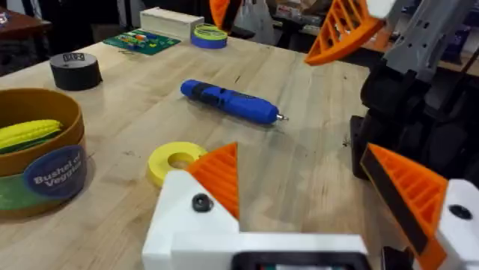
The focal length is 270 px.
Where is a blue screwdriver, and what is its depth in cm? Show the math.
Position in the image: (233, 101)
Edge pixels: (181, 85), (284, 119)
Size in the image = √((284 − 181)² + (119 − 85)²) = 108 px
Actual size ≈ 22.1 cm
Depth = focal length × actual size / size in the image = 270 × 22.1 / 108 = 55.2 cm
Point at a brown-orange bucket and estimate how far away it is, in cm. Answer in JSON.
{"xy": [45, 162], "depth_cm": 27.1}
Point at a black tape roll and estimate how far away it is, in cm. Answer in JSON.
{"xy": [75, 69], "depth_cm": 52.4}
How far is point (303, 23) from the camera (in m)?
1.749
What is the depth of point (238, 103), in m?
0.514
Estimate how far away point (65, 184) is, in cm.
30.7
